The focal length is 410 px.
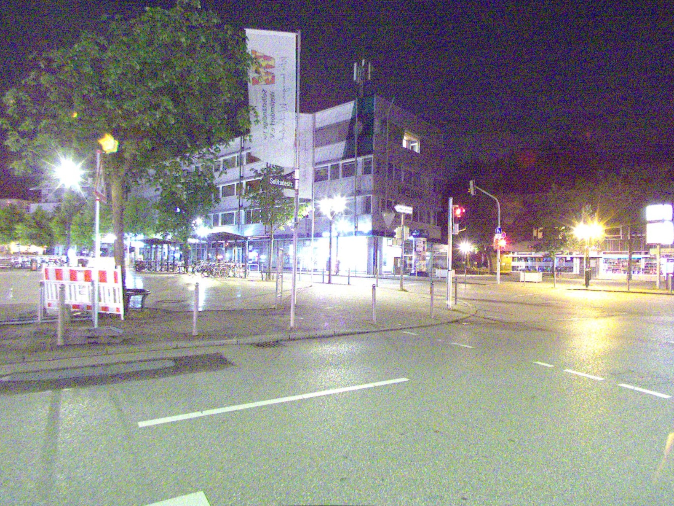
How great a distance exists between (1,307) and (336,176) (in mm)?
33128

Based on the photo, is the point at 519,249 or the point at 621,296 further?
the point at 519,249

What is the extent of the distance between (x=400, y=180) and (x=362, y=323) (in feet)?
111

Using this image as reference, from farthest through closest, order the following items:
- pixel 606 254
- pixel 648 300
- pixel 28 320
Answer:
pixel 606 254 → pixel 648 300 → pixel 28 320

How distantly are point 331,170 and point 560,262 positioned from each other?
31.1 m

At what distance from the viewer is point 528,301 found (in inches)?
618

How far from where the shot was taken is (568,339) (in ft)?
25.6

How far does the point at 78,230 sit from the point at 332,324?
55.7m

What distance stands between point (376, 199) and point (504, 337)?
32120 mm

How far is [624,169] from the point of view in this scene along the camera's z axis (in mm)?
42020

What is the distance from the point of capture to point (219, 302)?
11717mm

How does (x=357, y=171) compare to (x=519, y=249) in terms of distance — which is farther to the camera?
(x=519, y=249)

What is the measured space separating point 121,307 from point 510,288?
19.3 metres

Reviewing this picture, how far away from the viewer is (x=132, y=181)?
10333mm

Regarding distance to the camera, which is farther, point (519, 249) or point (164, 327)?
point (519, 249)

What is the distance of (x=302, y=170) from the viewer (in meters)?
19.7

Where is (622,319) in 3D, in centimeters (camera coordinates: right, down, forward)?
(733, 165, 1076)

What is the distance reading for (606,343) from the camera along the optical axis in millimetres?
7452

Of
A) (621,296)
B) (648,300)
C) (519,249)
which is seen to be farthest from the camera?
(519,249)

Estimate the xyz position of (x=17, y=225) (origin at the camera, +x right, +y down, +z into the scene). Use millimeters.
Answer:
(-46220, -3802, 59268)

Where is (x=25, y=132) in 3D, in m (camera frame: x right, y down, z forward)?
(-6.14, -2.29, 8.08)

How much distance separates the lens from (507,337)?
8049mm

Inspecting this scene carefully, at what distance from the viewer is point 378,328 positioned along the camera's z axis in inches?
349
